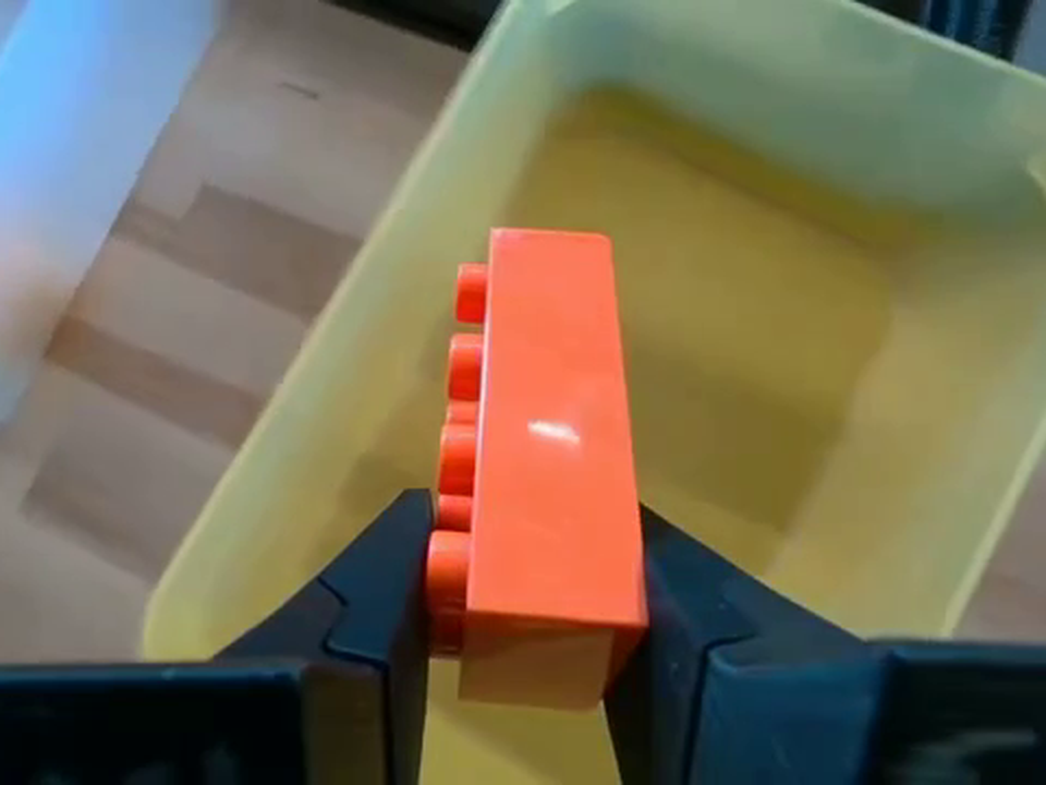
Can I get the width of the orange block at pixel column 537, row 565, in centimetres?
Approximately 2.4 centimetres

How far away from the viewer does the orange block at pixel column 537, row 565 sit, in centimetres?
Approximately 7.8 centimetres

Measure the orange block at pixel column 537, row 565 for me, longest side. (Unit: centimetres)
Approximately 6.7 centimetres

